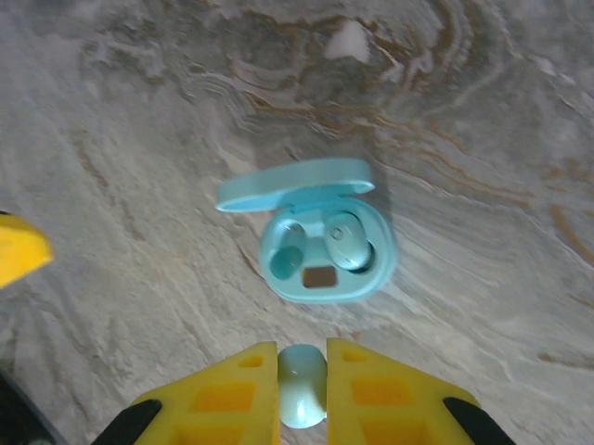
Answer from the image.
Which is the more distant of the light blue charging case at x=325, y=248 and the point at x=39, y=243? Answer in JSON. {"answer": "point at x=39, y=243"}
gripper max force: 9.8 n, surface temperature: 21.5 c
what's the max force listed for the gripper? the gripper's max force is listed as 9.8 n.
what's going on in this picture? a yellow gripper is holding a small light blue earbud above a marbled grey surface, near an open light blue case with another earbud in it.
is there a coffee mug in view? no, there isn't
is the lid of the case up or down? up, it's open
